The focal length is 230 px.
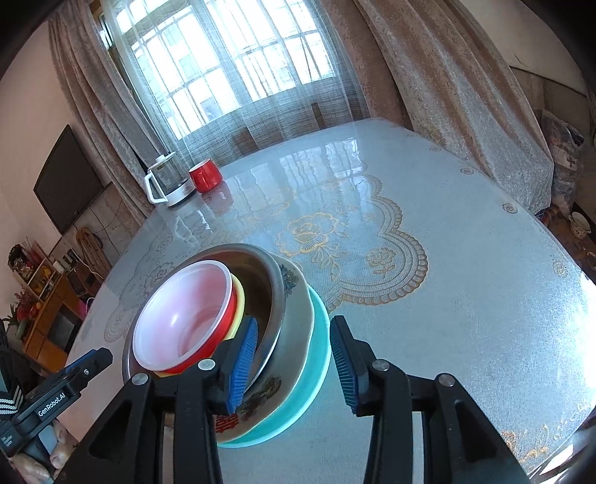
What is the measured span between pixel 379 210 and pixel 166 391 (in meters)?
0.313

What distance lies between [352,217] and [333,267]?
0.312 ft

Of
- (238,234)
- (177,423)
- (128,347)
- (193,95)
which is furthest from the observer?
(193,95)

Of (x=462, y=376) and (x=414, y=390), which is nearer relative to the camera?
(x=414, y=390)

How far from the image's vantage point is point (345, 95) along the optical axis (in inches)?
32.90

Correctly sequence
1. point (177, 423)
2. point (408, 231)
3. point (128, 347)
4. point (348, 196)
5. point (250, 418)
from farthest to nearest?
point (348, 196) → point (408, 231) → point (128, 347) → point (250, 418) → point (177, 423)

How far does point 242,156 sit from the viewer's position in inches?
43.04

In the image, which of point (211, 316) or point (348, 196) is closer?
point (211, 316)

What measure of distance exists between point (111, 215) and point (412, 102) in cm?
196.7

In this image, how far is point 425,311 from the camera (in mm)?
178

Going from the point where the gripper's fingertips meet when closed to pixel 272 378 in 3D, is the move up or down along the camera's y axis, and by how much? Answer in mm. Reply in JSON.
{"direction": "down", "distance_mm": 44}

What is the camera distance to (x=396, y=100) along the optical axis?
28.02 inches

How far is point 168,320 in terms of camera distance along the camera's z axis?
0.204m

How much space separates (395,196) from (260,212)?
0.787ft

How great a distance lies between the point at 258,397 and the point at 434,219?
0.277m

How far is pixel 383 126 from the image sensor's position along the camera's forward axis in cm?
58.0

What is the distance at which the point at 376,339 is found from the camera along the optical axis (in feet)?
0.591

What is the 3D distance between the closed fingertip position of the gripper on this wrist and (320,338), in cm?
6.3

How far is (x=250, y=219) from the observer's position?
0.412 m

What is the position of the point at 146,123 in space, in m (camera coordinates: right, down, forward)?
(-0.759, -0.710, 0.845)

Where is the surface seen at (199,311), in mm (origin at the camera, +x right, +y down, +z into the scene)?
(-99, 54, 224)

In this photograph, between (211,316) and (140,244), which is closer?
(211,316)

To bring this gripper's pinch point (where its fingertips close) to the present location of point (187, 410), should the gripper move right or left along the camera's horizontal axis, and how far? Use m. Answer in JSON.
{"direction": "left", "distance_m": 0.033}

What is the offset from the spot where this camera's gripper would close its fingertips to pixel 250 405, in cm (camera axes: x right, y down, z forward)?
(-3.0, 6.1, 0.1)

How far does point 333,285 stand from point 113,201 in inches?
67.72

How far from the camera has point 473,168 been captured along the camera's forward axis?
0.296 metres

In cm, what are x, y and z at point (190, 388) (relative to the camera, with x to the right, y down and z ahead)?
(-3.4, 4.3, 6.3)
